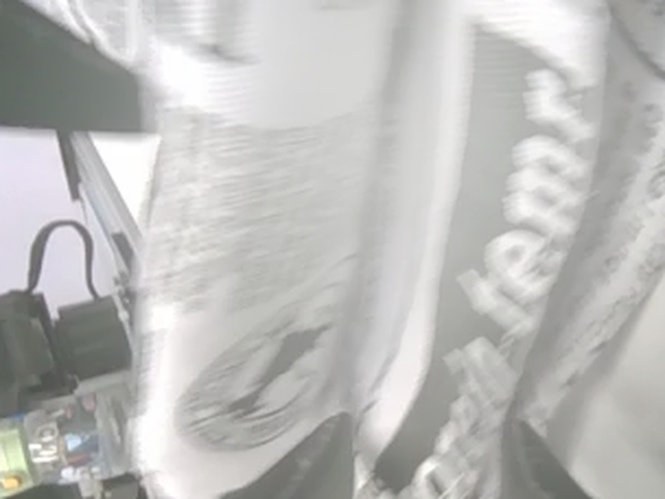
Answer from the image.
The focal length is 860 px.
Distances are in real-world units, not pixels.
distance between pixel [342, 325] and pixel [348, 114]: 5.3 centimeters
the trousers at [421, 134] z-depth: 13.5 centimeters
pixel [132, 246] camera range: 72.7 centimeters
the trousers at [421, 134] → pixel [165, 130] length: 3.8 centimeters
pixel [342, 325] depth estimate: 16.8 centimeters
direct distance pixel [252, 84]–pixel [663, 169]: 5.6 centimeters
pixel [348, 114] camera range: 12.7 centimeters
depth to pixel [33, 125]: 24.3 centimeters
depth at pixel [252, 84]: 11.5 centimeters
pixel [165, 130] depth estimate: 12.4 centimeters
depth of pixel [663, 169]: 11.5 centimeters
